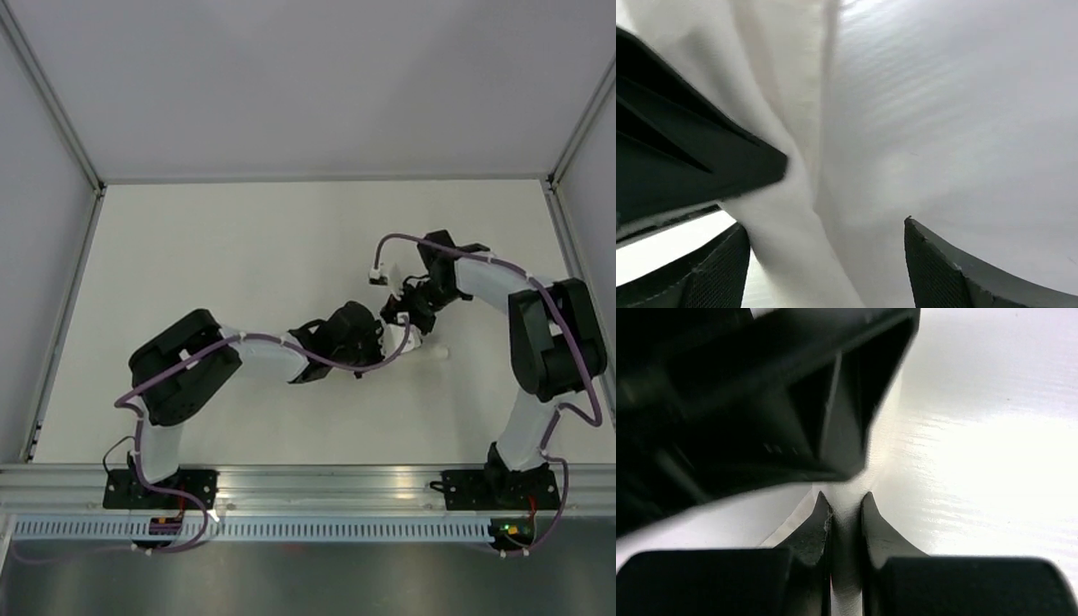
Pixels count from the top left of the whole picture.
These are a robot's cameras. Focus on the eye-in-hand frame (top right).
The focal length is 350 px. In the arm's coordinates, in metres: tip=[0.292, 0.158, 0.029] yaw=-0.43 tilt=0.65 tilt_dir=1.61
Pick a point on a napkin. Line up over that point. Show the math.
Napkin: pixel (797, 230)
Where the gripper would land: (843, 205)
Error right in the image ~ -0.018 m
Error up in the image ~ -0.009 m
Image right, in the arm's axes = (cos(yaw), sin(yaw)) = (cos(-0.43), sin(-0.43)) = (0.909, -0.417)
Image up, in the arm's axes = (-sin(yaw), cos(yaw)) = (0.417, 0.909)
Move = error right * image right + error up * image up = -0.018 * (0.909, -0.417) + (-0.009) * (0.417, 0.909) = (-0.020, -0.001) m
Goal = tip + move = (0.292, 0.158) + (-0.020, -0.001) = (0.272, 0.157) m
Length of the move = sqrt((-0.020)**2 + (-0.001)**2) = 0.02002 m
Lined up before moving (within 0.02 m)? 0.02002 >= 0.02, so no
